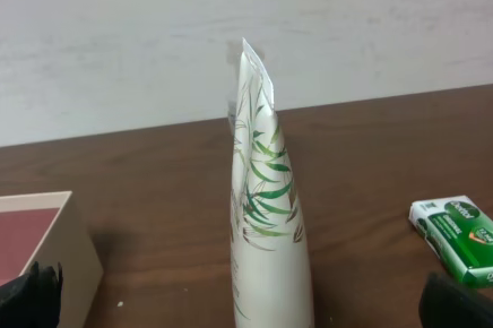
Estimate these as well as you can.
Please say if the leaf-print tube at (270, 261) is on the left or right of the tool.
right

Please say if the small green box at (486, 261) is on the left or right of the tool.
right

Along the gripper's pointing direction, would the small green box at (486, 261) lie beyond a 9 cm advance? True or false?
true

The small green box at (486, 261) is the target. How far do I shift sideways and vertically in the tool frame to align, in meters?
right: 0.185 m, down: 0.108 m

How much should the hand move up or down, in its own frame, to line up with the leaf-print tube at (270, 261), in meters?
down: 0.044 m

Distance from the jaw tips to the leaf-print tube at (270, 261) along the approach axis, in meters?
0.069 m

